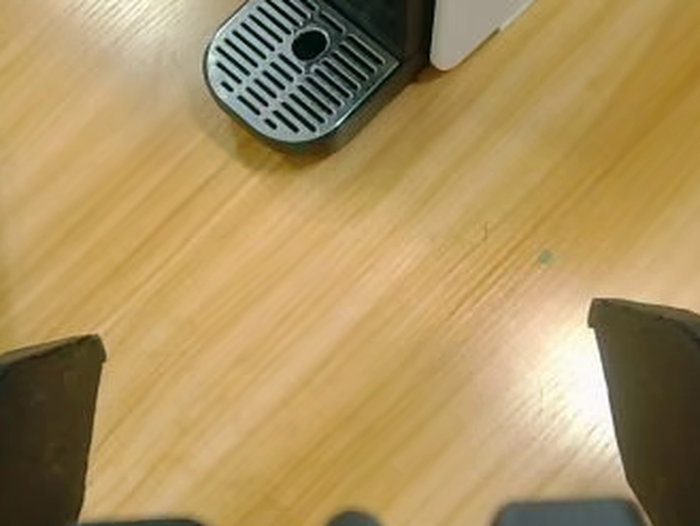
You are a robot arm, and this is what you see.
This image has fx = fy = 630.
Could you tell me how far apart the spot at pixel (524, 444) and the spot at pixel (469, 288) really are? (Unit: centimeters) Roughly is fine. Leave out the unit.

8

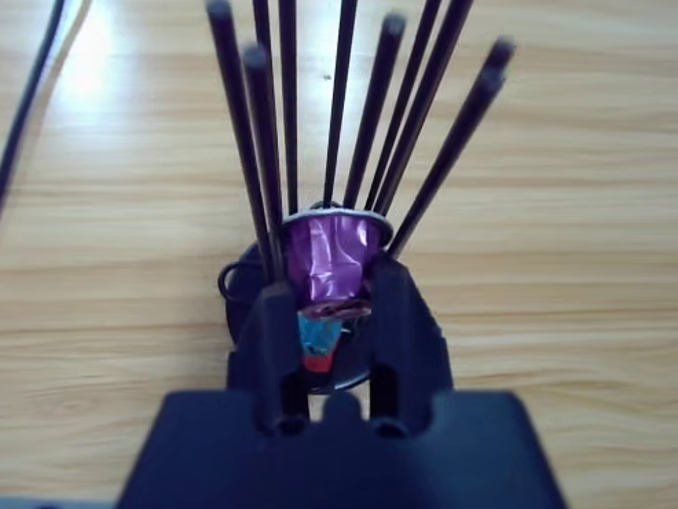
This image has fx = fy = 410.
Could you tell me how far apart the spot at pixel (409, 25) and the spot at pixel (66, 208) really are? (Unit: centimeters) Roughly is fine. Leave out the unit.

30

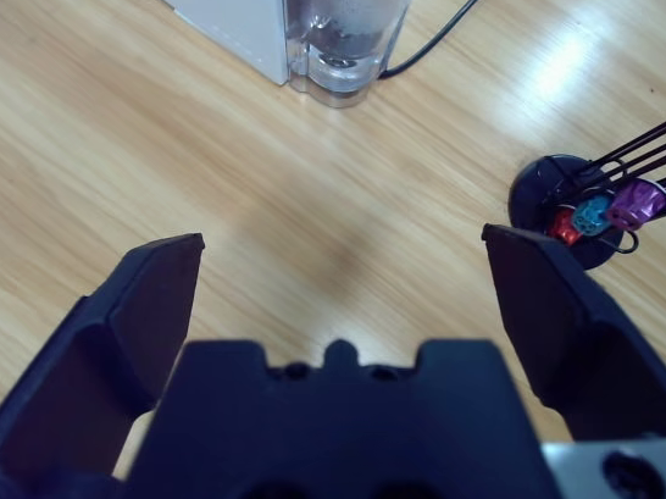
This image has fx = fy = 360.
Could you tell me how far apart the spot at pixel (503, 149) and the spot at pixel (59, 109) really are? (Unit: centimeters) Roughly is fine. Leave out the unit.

40

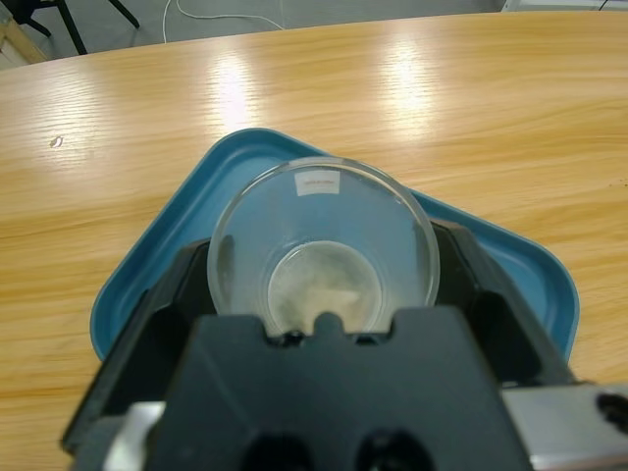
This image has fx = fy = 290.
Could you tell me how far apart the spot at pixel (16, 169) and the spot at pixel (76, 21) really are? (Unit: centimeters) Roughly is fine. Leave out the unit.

186

